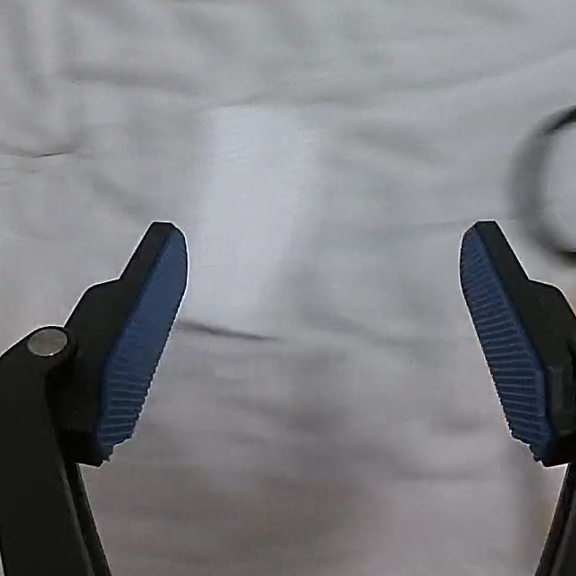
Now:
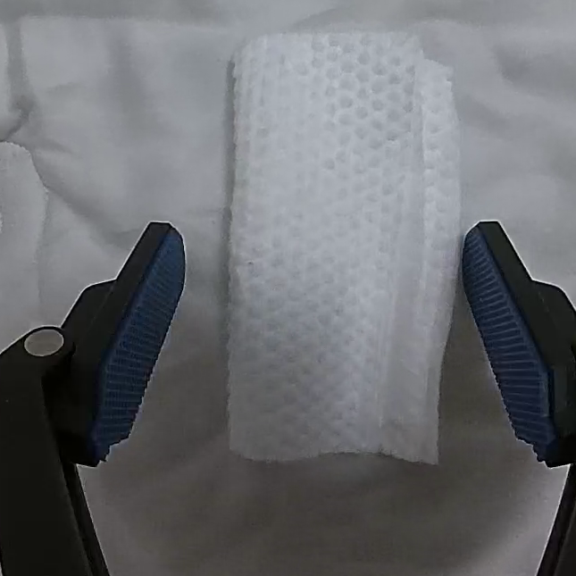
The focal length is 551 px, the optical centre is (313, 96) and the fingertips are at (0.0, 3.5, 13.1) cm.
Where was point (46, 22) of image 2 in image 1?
[94, 86]
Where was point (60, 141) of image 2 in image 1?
[101, 155]
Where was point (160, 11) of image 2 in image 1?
[162, 85]
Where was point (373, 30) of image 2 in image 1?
[282, 106]
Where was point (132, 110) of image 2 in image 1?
[144, 141]
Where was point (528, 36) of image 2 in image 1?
[373, 114]
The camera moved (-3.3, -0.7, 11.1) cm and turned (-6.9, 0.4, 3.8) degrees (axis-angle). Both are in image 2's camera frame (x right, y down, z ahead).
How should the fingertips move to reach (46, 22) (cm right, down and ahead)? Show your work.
In image 1: (94, 86)
Lens distortion: too large to triangulate
Depth by eye: about 15.6 cm
Right of the camera: about -8.3 cm
Down from the camera: about -2.3 cm
From the fingertips = (right, down, depth) - fingertips = (-8.3, -2.3, 15.6) - (0.0, 3.5, 13.1) = (-8.3, -5.8, 2.5) cm
Between the fingers? no
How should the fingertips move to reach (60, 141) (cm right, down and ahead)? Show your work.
In image 1: (101, 155)
Lens distortion: large, but it mostly cancels out here
Corrected for the turn = (101, 155) rotated by (6.9, -0.4, -3.8) degrees = (100, 103)
Disparity in x = 100 - 60 = 40 px
Pixels from centre = 100 - 313 = -213 px
Depth = (focal length * move right - pixels from centre * move ahead) / disparity = (551 * (-3.3) - (-213) * 11.1) / 40 = (-1818.3 - (-2364.3)) / 40 = 546 / 40 = 13.7 cm
Right of the camera: about -6.8 cm
Down from the camera: about 1.2 cm
From the fingertips = (right, down, depth) - fingertips = (-6.8, 1.2, 13.7) - (0.0, 3.5, 13.1) = (-6.8, -2.3, 0.6) cm
Between the fingers? no
